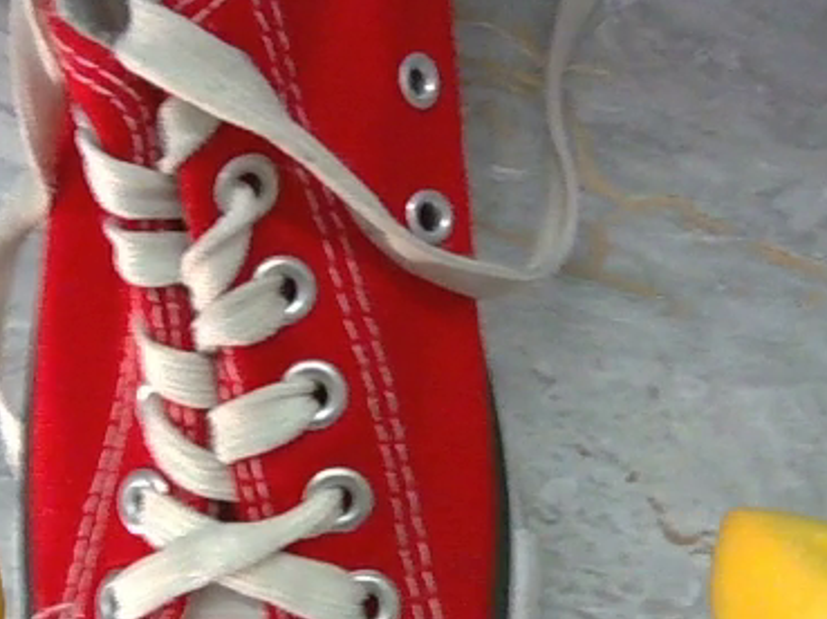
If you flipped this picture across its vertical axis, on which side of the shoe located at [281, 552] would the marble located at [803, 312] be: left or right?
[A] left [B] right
[A]
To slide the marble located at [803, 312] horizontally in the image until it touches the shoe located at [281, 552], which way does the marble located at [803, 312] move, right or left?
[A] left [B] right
[A]
